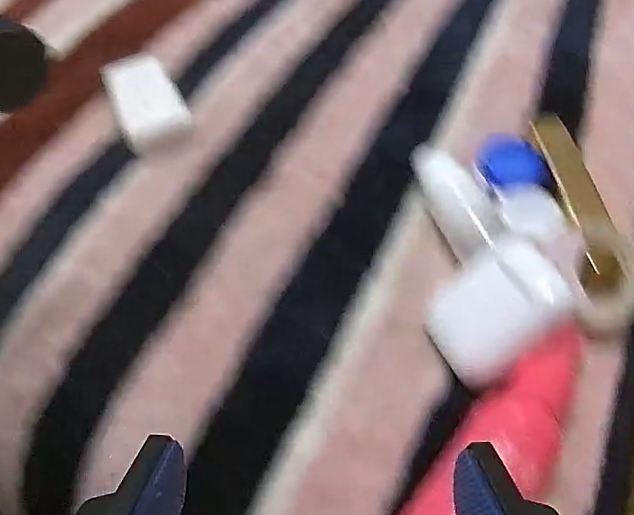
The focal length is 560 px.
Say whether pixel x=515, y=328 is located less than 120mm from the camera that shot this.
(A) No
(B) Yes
A
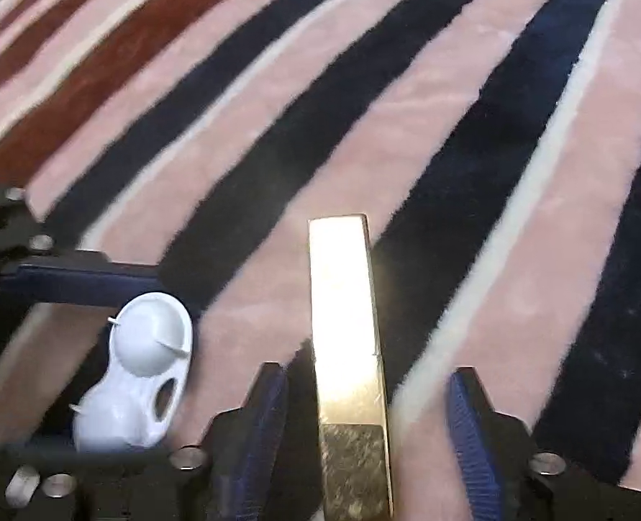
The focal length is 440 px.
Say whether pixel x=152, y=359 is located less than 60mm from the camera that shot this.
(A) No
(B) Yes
A
